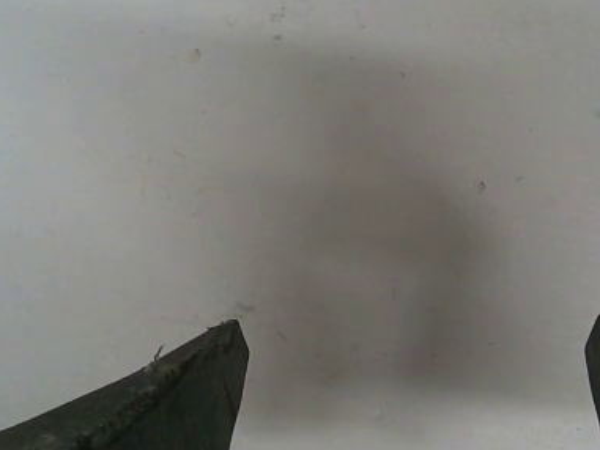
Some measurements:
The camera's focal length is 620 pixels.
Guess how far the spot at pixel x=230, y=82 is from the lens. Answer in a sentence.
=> The spot at pixel x=230, y=82 sits 20.2 cm from the camera.
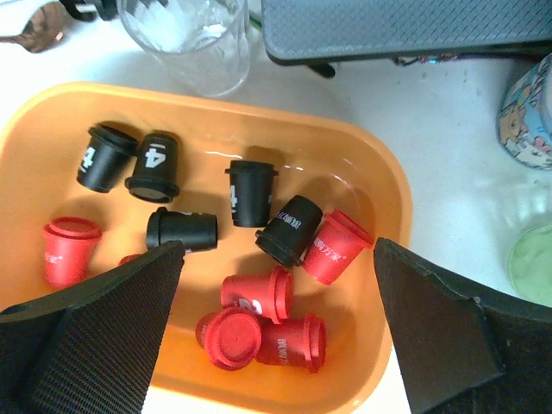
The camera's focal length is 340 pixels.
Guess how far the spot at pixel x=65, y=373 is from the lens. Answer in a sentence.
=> The spot at pixel x=65, y=373 sits 7.1 cm from the camera.
